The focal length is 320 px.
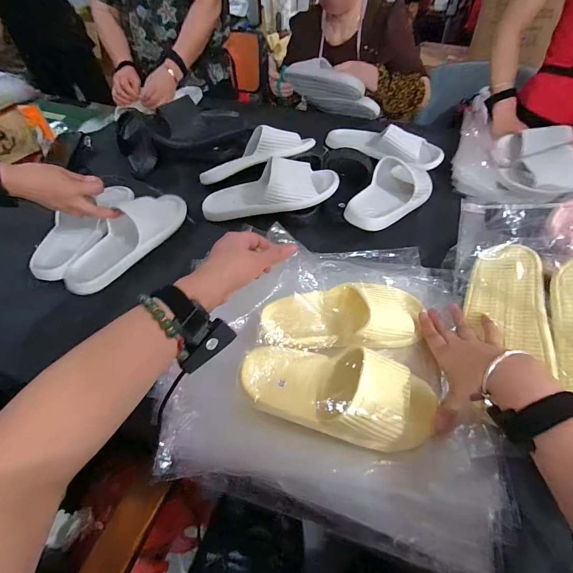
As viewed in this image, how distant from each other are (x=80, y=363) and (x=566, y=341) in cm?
53.2

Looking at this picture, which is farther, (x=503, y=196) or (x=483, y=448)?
(x=503, y=196)

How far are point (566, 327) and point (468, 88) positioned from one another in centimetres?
125.5

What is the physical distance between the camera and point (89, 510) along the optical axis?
0.60m

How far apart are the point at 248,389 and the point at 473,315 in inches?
12.92

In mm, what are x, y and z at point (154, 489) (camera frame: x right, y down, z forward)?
(-203, 314, 490)

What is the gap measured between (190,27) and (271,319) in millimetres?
977

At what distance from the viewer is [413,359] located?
1.453ft

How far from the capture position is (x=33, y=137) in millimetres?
859

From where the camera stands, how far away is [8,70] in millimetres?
1388

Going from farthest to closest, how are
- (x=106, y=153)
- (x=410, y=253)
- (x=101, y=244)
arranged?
(x=106, y=153) > (x=101, y=244) > (x=410, y=253)

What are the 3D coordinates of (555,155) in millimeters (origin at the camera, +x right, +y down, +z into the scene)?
(556, -271, 649)

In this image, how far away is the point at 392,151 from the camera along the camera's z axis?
0.72 meters

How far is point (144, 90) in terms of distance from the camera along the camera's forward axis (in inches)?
38.28

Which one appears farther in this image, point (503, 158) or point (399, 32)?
point (399, 32)

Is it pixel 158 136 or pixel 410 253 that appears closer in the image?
pixel 410 253

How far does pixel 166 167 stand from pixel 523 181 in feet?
2.60

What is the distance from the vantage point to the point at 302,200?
643 millimetres

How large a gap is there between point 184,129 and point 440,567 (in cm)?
90.6

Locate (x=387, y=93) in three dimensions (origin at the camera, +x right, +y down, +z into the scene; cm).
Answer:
(30.9, -59.0, 97.5)

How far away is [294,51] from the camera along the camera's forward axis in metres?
1.13

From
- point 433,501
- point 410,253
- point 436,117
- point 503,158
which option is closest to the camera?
point 433,501

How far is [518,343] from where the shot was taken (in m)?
0.40
